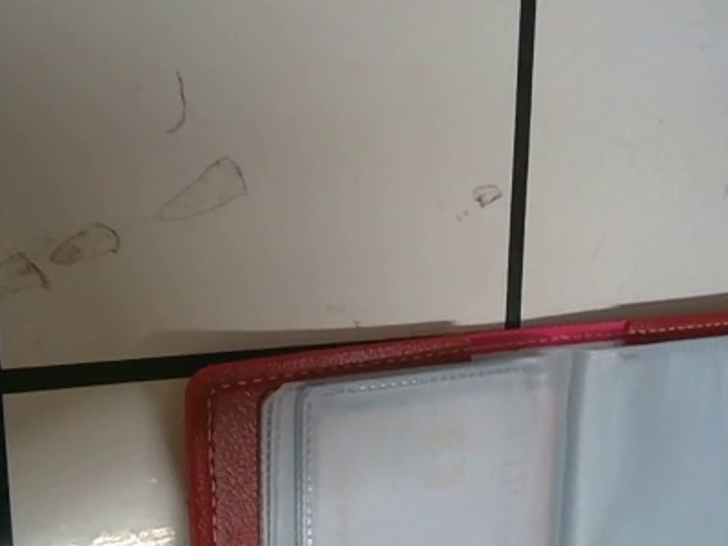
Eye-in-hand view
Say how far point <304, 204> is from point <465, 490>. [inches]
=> 2.5 inches
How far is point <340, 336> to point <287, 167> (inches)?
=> 1.3 inches
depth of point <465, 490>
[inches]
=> 5.5 inches
